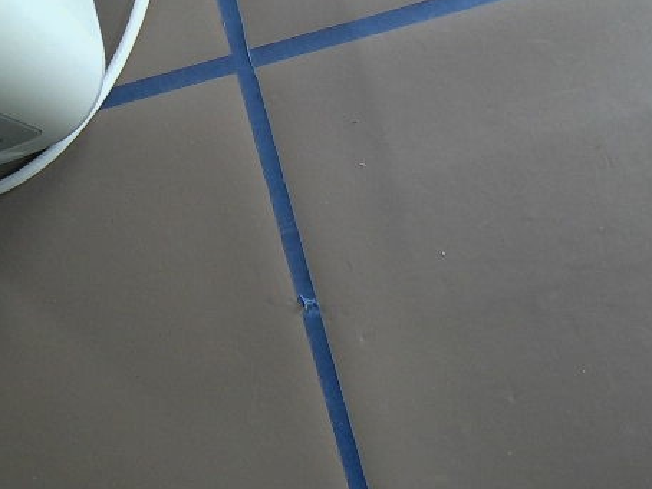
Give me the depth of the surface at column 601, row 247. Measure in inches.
14.2 inches
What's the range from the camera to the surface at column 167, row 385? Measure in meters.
0.354 meters
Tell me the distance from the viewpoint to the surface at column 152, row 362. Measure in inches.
13.9 inches
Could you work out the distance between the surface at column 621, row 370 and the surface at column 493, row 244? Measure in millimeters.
97 millimeters
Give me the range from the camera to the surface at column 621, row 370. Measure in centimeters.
36.2 centimeters
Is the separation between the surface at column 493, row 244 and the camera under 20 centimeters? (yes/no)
no
